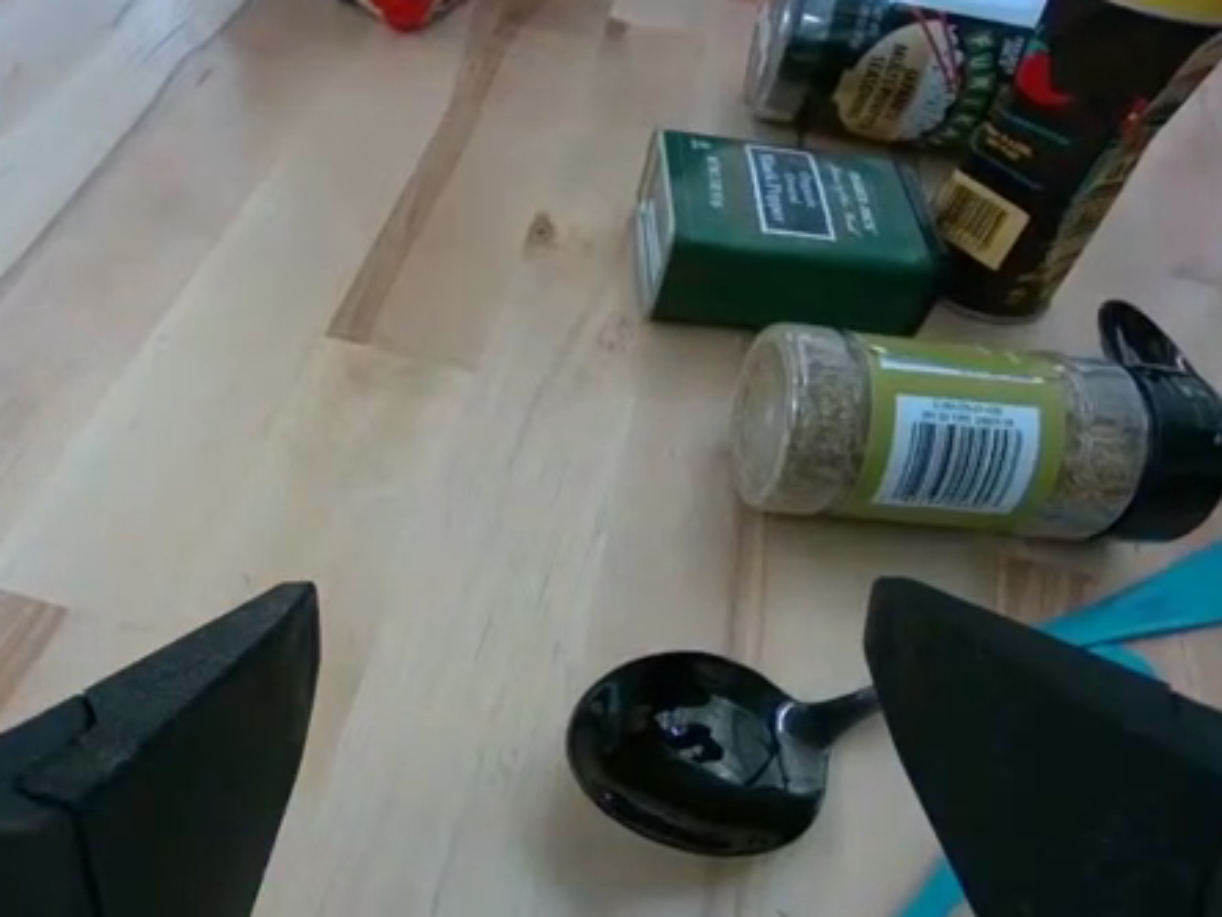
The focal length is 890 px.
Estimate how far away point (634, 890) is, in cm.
16.7
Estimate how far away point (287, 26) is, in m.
0.349
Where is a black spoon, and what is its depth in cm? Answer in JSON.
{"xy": [686, 755], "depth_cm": 15.7}
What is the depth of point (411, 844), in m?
0.168
